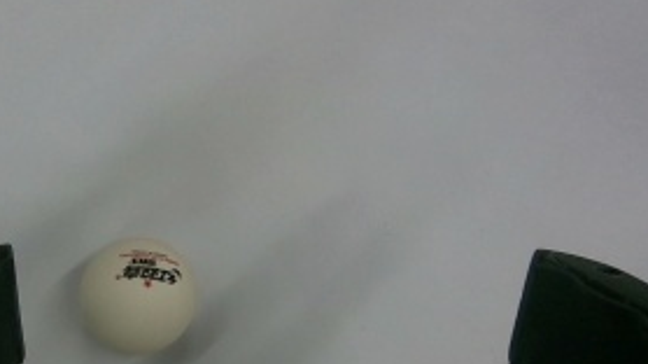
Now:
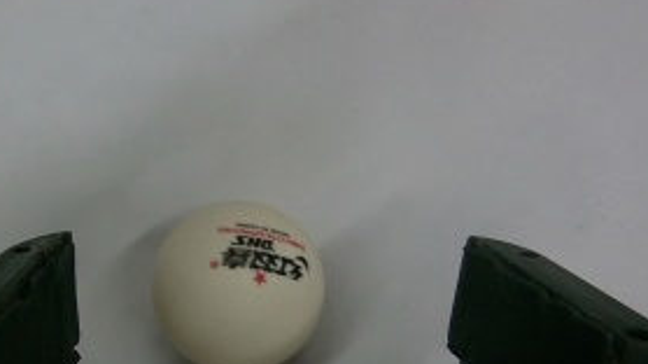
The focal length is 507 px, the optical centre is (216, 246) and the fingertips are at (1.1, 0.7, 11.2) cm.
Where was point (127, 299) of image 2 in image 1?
[63, 315]
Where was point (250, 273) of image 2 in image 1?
[141, 281]
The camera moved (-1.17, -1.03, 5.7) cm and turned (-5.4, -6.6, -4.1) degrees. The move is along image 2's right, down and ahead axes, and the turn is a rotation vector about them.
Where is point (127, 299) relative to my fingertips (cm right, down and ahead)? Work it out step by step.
Match in image 1: (63, 315)
Lens distortion: small
With the camera's turn undone = (63, 315) rotated by (5.4, 6.6, 4.1) degrees = (123, 257)
Shift in y = 257 - 299 = -42 px
Pixels from centre = 257 - 246 = 11 px
Depth = (focal length × move down - pixels from centre × move ahead) / shift = (507 × (-1.03) - 11 × 5.7) / (-42) = (-522.21 - 62.7) / (-42) = -584.91 / (-42) = 13.9 cm
Right of the camera = (x - centre x) × depth / focal length = (127 - 216) × 13.9 / 507 = -2.4 cm
Down from the camera = (y - centre y) × depth / focal length = (299 - 246) × 13.9 / 507 = 1.5 cm
From the fingertips = (right, down, depth) - fingertips = (-2.4, 1.5, 13.9) - (1.1, 0.7, 11.2) = (-3.5, 0.8, 2.7) cm
Between the fingers? no
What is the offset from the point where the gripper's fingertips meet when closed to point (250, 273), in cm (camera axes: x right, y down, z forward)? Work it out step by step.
Match in image 1: (141, 281)
Lens distortion: small
With the camera's turn undone = (141, 281) rotated by (5.4, 6.6, 4.1) degrees = (199, 230)
Shift in x = 199 - 250 = -51 px
Pixels from centre = 199 - 216 = -17 px
Depth = (focal length × move right - pixels from centre × move ahead) / shift = (507 × (-1.17) - (-17) × 5.7) / (-51) = (-593.19 - (-96.9)) / (-51) = -496.29 / (-51) = 9.7 cm
Right of the camera = (x - centre x) × depth / focal length = (250 - 216) × 9.7 / 507 = 0.7 cm
Down from the camera = (y - centre y) × depth / focal length = (273 - 246) × 9.7 / 507 = 0.5 cm
From the fingertips = (right, down, depth) - fingertips = (0.7, 0.5, 9.7) - (1.1, 0.7, 11.2) = (-0.4, -0.2, -1.5) cm
Between the fingers? yes
